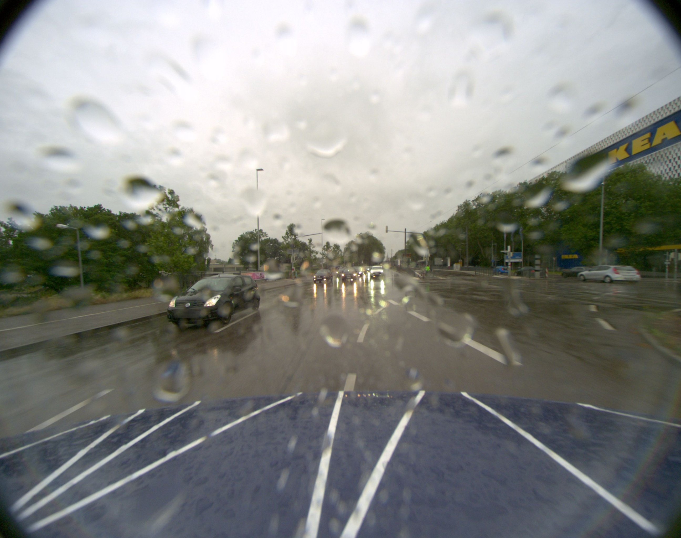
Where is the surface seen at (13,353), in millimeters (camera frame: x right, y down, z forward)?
(-6866, 1717, 4994)

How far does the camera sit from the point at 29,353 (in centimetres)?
520

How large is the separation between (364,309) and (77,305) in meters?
11.7

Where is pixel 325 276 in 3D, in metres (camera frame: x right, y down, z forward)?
(-1.79, 0.53, 26.72)

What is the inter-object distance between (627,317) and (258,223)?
26.4 meters

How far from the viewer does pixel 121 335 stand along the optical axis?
6620mm

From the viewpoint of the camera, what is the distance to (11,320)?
793 cm

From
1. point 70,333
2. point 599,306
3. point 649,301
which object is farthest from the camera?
point 649,301

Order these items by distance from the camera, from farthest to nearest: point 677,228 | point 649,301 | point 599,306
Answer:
point 677,228, point 649,301, point 599,306

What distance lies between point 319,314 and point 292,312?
50.4 inches

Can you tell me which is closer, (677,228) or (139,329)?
(139,329)

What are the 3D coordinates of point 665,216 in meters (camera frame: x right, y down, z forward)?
(47.04, -8.04, 34.75)

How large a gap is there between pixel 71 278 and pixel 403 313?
4587 cm

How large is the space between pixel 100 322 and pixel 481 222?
65.3 meters

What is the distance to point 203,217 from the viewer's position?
179ft

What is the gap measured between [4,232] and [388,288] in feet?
142

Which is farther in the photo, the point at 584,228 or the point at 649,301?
the point at 584,228

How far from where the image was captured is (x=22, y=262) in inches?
1071

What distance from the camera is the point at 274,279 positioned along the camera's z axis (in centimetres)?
2945

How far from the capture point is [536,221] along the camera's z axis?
46066mm

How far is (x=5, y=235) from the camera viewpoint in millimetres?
27864

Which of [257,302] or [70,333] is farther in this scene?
[257,302]

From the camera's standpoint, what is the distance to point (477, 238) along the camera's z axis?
195 ft
